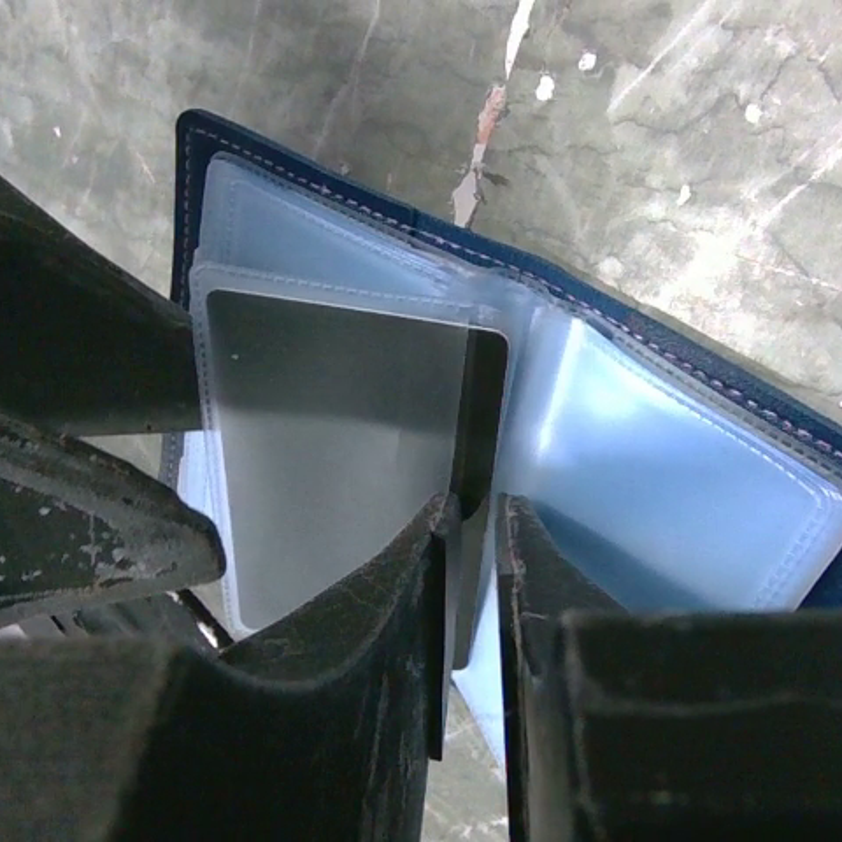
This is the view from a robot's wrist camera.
Input: Along the tool's pointing axis, how far past the tip is the wallet at [425, 367]? Reply in plain English.
Output: Along the tool axis, the wallet at [425, 367] sits beyond the tool tip by 0.5in.
